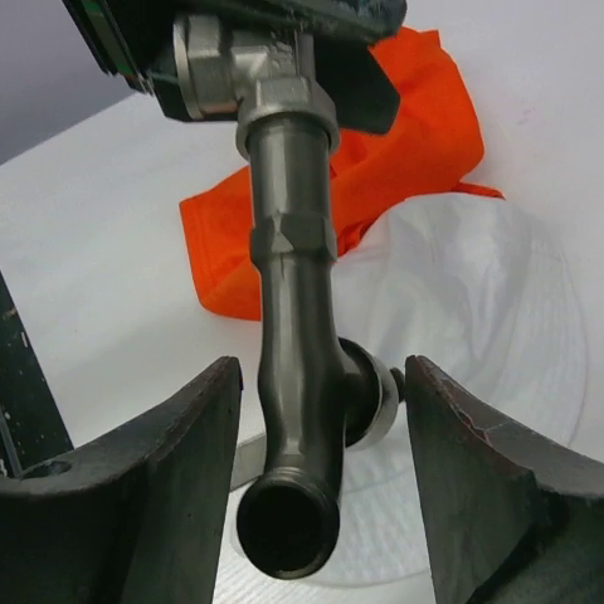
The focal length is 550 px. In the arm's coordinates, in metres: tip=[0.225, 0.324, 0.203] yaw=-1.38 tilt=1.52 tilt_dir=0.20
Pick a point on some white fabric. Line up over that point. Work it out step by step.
White fabric: pixel (453, 292)
Going straight down, the gripper lands at: (321, 365)
Offset right in the image ≈ 0.053 m
Offset up in the image ≈ 0.108 m
Image right, in the arm's axes = (cos(yaw), sin(yaw)) = (cos(-1.38), sin(-1.38)) = (0.190, -0.982)
Image up, in the arm's axes = (-sin(yaw), cos(yaw)) = (0.982, 0.190)
Move = offset right × image right + offset up × image up = 0.053 × (0.190, -0.982) + 0.108 × (0.982, 0.190) = (0.116, -0.032) m
Goal = tip + move = (0.225, 0.324) + (0.116, -0.032) = (0.341, 0.292) m
Distance to move = √(0.116² + (-0.032)²) = 0.120 m
Lined up to begin with (within 0.02 m)? 0.120 ≥ 0.02, so no
